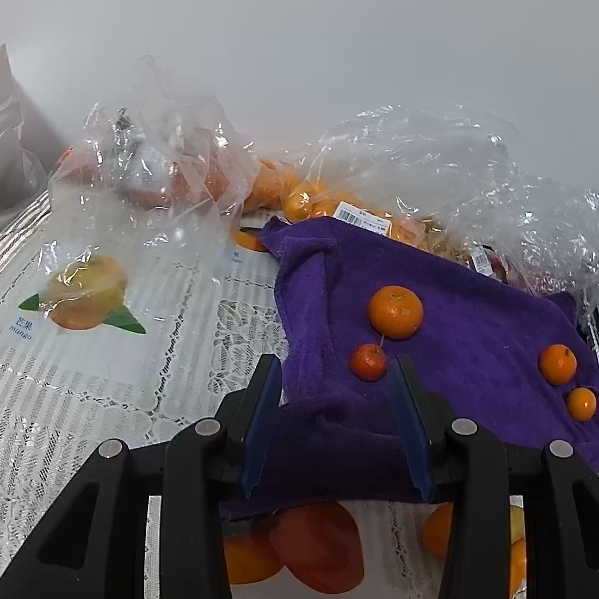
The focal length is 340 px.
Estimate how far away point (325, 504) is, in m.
0.14
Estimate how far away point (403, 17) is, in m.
0.31
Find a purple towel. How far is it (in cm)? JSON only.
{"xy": [481, 339], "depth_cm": 29.6}
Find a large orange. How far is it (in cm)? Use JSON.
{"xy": [396, 312], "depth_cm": 23.5}
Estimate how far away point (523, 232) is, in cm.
40.0
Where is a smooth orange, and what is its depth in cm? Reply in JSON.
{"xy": [556, 361], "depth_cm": 27.0}
